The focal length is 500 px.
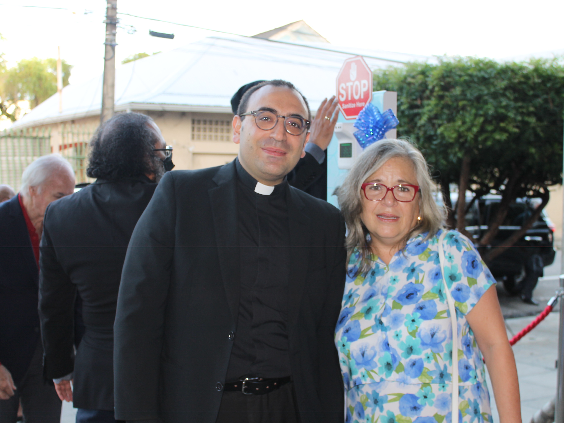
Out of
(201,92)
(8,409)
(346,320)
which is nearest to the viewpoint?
(346,320)

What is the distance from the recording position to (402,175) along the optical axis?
2184 mm

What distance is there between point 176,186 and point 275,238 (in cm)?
45

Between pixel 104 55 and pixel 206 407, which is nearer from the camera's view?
pixel 206 407

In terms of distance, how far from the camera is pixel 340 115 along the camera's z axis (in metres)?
3.88

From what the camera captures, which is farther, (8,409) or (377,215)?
(8,409)

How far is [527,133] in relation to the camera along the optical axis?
7476 millimetres

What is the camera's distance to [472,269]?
198 cm

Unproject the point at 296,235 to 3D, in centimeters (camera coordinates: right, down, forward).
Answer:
(6, 10, 208)

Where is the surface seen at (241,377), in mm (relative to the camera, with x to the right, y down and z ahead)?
(-152, 622, 1862)

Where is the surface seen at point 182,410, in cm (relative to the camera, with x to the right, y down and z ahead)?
(-37, 73, 183)

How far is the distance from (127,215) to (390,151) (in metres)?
1.24

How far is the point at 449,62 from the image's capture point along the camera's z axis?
7537 millimetres

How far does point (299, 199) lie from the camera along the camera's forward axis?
2.23m

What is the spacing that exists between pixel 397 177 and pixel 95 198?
141 centimetres

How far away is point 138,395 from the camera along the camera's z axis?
1.75m

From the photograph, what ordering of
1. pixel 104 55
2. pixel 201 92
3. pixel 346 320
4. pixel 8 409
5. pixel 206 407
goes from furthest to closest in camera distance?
1. pixel 201 92
2. pixel 104 55
3. pixel 8 409
4. pixel 346 320
5. pixel 206 407

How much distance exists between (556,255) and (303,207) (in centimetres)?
1749

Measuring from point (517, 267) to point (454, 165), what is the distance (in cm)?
250

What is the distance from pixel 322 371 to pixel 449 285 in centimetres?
63

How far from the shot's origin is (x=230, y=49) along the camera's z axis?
552 inches

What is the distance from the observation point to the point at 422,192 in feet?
7.17

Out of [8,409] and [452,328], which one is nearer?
[452,328]
